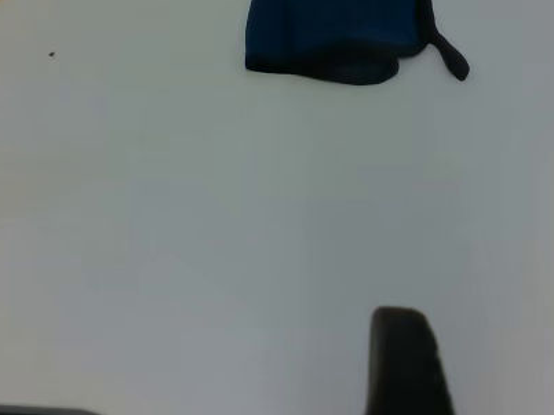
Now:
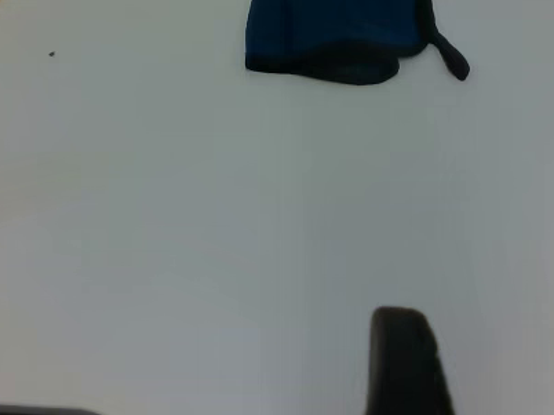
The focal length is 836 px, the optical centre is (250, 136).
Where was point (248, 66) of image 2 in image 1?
[248, 67]
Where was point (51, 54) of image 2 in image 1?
[51, 55]
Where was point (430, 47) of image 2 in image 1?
[430, 47]
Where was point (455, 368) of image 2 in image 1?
[455, 368]
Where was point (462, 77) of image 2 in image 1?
[462, 77]
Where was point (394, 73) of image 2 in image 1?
[394, 73]
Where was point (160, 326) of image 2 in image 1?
[160, 326]
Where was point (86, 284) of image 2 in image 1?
[85, 284]
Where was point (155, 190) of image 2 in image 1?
[154, 191]
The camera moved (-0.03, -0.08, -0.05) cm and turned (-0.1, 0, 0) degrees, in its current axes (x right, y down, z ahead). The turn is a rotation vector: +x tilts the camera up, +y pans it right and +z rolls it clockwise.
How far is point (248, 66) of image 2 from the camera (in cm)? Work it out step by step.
In image 1: (248, 67)
Lens distortion: small
With the camera's turn undone = (248, 67) rotated by (0.1, 0, 0) degrees = (248, 66)
Shift in x = 248 − 248 = 0 px, too small to triangulate
Estimated depth ≈ 59.3 cm
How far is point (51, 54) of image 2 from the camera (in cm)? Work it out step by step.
In image 1: (51, 55)
Lens distortion: small
With the camera's turn undone = (51, 55) rotated by (0.1, 0, 0) degrees = (51, 54)
Shift in x = 51 − 51 = 0 px, too small to triangulate
Estimated depth ≈ 60.1 cm
